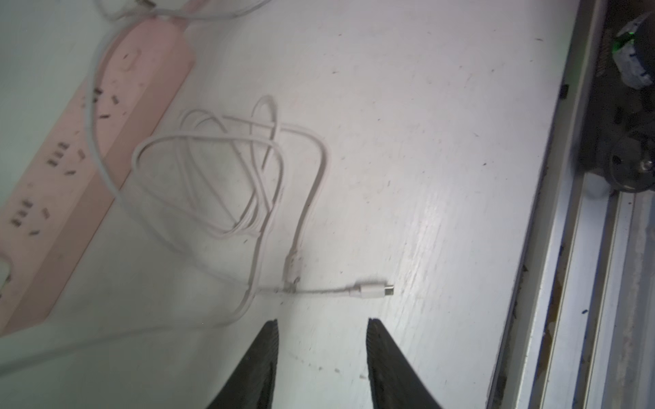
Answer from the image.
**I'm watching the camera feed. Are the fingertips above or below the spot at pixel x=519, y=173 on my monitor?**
below

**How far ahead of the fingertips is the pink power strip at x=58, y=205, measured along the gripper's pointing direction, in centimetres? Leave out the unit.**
7.2

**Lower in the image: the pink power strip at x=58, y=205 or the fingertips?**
the fingertips

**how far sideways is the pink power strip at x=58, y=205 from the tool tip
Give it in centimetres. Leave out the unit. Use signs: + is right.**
-17.6

